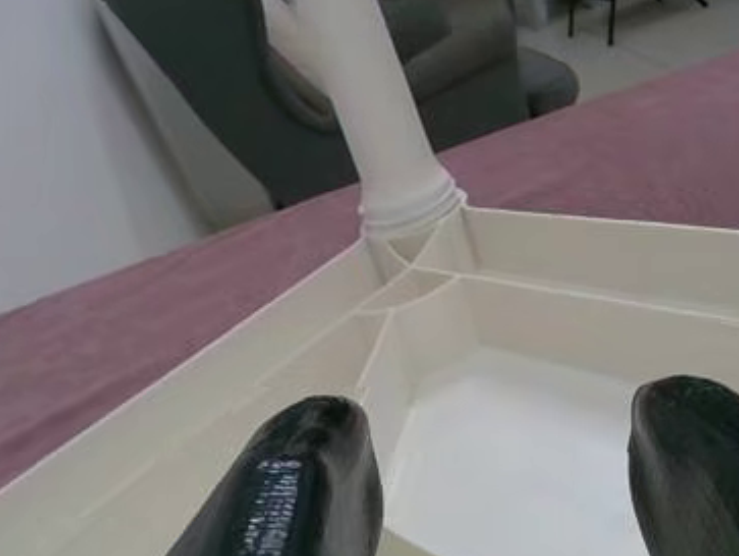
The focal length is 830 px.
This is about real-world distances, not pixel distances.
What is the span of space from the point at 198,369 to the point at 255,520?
224 mm

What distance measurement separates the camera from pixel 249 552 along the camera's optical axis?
0.064m

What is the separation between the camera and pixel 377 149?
31.4 centimetres

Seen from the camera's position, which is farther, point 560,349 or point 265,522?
point 560,349

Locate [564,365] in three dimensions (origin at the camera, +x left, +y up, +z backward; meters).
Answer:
(-0.067, -0.030, -0.280)

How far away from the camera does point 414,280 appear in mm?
312

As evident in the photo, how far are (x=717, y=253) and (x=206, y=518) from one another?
0.209 m

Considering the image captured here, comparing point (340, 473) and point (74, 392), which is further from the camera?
point (74, 392)

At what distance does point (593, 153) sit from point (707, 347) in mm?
283

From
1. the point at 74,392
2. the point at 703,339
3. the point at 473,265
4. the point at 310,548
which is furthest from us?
the point at 74,392

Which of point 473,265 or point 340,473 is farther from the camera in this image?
point 473,265

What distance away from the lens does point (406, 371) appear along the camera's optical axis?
11.75 inches

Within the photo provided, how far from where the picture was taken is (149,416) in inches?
10.78

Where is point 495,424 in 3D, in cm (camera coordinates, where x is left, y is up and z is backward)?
(-4.3, -4.9, -27.5)

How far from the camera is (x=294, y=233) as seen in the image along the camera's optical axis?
526 mm

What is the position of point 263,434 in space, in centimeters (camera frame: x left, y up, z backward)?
(1.1, -1.7, -8.8)

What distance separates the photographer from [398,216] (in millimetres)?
319

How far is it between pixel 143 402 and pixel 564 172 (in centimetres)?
29.8

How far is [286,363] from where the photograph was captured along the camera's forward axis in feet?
0.980

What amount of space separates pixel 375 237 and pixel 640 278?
104mm

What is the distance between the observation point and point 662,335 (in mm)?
237

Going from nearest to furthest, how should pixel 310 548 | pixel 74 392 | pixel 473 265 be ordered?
pixel 310 548, pixel 473 265, pixel 74 392

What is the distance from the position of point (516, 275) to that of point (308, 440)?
0.242 metres
